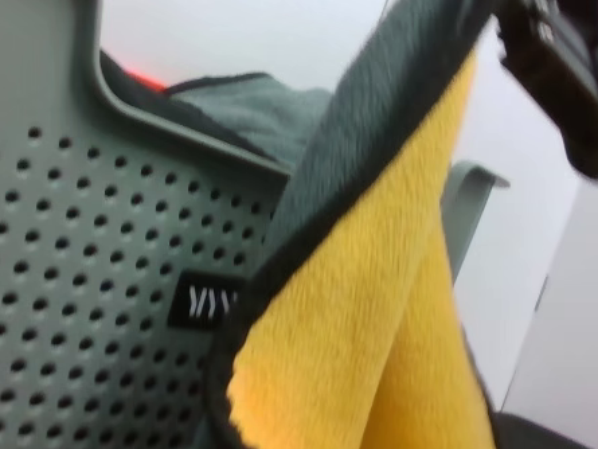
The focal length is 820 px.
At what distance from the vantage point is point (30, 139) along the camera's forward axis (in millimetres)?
243

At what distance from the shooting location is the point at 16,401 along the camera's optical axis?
0.262m

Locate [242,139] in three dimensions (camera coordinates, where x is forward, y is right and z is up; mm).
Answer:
(397, -28, 42)

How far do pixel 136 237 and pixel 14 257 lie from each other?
4.2 cm

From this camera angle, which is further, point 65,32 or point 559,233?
point 559,233

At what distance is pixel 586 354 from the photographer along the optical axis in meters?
0.939

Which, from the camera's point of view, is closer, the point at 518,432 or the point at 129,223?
the point at 129,223

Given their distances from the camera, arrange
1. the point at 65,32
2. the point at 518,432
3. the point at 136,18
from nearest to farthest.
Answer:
the point at 65,32
the point at 136,18
the point at 518,432

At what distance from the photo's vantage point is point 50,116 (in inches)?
9.65

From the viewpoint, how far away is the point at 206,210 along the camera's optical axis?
0.292 m

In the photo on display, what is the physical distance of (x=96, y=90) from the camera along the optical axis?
0.248 meters

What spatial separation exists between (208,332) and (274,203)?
55 millimetres

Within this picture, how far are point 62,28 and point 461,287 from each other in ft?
2.284

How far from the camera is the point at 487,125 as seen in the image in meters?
0.840

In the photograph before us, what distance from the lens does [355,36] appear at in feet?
2.279

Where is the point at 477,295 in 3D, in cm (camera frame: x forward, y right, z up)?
(90.2, 19.2, -7.6)

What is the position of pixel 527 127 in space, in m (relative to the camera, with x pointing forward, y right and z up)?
(0.885, 0.242, 0.104)

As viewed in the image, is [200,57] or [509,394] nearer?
[200,57]

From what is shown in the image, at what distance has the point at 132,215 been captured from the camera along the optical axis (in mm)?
272

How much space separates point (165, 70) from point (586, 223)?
0.585m

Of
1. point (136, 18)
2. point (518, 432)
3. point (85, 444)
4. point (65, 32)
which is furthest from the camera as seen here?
point (518, 432)

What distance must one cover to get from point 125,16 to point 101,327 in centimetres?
33.0

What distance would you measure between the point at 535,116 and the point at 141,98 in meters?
0.689
